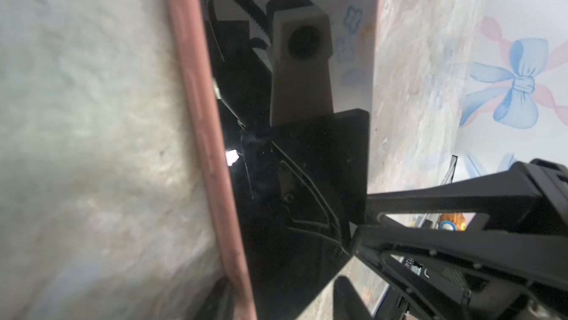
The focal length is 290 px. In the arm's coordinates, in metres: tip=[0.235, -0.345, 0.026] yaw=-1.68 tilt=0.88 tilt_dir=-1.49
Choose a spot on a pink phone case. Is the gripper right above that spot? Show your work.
Pink phone case: at (191, 95)
Going straight down, the gripper lands at: (266, 283)
Gap right in the image ≈ -0.018 m
Gap up in the image ≈ 0.062 m
Image right, in the arm's axes = (cos(yaw), sin(yaw)) = (cos(-1.68), sin(-1.68)) = (-0.109, -0.994)
Image up, in the arm's axes = (-sin(yaw), cos(yaw)) = (0.994, -0.109)
Move = gap right × image right + gap up × image up = -0.018 × (-0.109, -0.994) + 0.062 × (0.994, -0.109) = (0.064, 0.011) m
New position = tip + move = (0.235, -0.345) + (0.064, 0.011) = (0.299, -0.334) m
Length of the move = √(0.064² + 0.011²) = 0.065 m
Lined up (within 0.02 m)? 0.065 ≥ 0.02, so no
